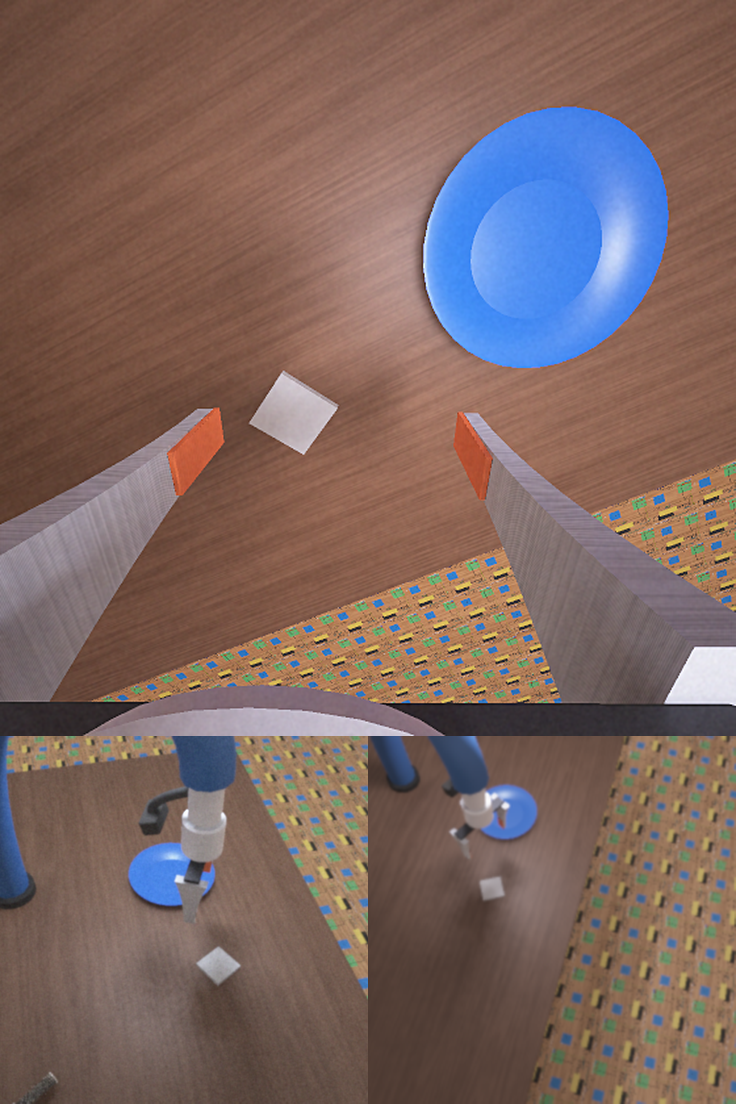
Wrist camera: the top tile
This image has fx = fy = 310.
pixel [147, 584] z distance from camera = 32.7 cm.
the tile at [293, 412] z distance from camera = 26.2 cm.
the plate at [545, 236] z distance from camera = 22.6 cm.
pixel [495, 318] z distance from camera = 24.1 cm.
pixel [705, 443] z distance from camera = 28.6 cm.
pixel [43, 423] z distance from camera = 26.9 cm.
